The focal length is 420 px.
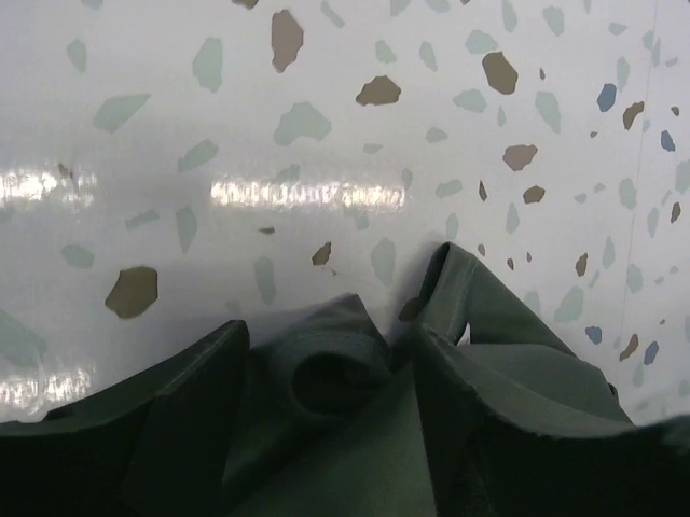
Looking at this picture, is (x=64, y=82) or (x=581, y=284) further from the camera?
(x=581, y=284)

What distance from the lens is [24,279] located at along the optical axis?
12.6cm

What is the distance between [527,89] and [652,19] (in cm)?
9.5

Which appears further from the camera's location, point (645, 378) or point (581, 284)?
point (645, 378)

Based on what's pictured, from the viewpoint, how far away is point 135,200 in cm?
13.6

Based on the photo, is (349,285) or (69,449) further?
(349,285)

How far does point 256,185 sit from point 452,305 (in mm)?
89

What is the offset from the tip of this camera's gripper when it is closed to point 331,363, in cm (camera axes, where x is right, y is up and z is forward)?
(0.1, -1.2, 0.3)

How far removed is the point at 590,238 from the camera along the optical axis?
222 millimetres

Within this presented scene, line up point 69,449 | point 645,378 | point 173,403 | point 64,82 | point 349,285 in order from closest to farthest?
point 69,449 → point 173,403 → point 64,82 → point 349,285 → point 645,378

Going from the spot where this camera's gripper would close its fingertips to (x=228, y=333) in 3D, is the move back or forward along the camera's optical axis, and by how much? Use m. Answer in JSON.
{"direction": "back", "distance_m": 0.021}

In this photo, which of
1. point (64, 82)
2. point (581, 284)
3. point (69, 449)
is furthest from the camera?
point (581, 284)

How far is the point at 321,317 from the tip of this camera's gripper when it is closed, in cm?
1.3

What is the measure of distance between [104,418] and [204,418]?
0.039 meters

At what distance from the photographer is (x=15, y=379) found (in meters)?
0.129

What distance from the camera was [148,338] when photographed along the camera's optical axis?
14.2 centimetres

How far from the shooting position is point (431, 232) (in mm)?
182

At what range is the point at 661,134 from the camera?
235 millimetres

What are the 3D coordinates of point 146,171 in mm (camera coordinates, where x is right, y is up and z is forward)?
(-67, 29, 136)

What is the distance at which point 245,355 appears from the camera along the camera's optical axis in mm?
144

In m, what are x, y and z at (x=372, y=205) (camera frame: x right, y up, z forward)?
(0.008, 0.023, 0.169)

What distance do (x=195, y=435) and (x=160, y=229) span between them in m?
0.071

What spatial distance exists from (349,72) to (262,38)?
0.034 meters

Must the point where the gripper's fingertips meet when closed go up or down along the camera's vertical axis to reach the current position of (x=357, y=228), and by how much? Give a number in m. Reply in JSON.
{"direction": "up", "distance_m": 0.038}

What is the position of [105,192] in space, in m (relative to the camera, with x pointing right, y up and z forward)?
(-0.078, 0.022, 0.132)

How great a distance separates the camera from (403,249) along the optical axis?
178 mm

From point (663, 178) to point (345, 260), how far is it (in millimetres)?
203
